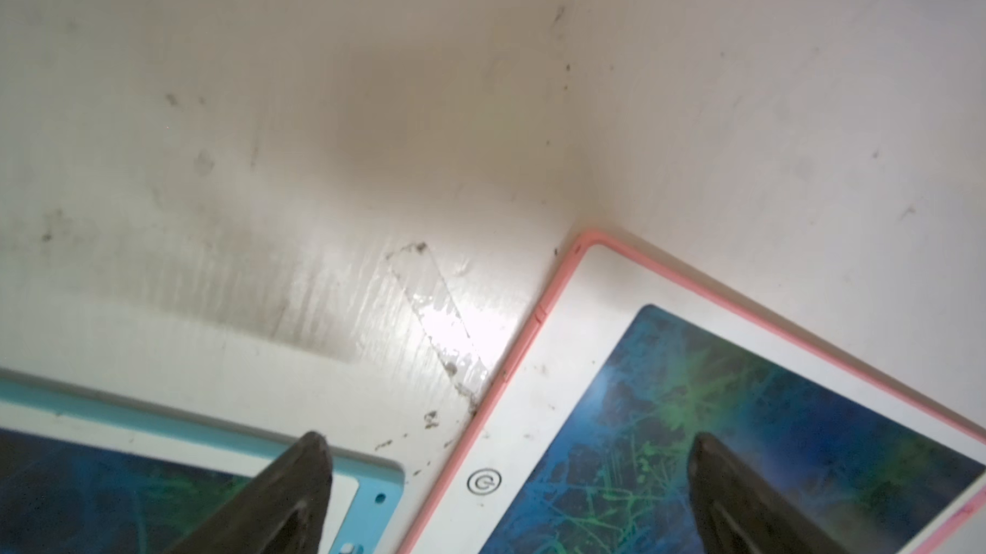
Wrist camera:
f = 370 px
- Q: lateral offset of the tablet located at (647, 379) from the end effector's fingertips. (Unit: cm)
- Roughly 5.1 cm to the right for the tablet located at (647, 379).
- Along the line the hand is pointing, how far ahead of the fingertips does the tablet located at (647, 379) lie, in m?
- 0.037 m or so.
